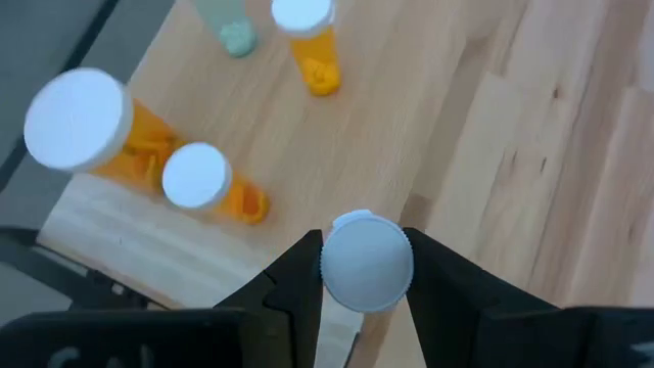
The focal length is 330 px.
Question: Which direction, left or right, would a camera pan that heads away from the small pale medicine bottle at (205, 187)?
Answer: right

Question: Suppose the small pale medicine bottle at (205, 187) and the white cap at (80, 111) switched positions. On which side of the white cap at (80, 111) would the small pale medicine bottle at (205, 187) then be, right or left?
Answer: left

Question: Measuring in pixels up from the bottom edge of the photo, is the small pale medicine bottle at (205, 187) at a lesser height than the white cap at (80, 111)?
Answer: yes

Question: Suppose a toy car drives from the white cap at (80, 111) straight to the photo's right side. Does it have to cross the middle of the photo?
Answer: yes

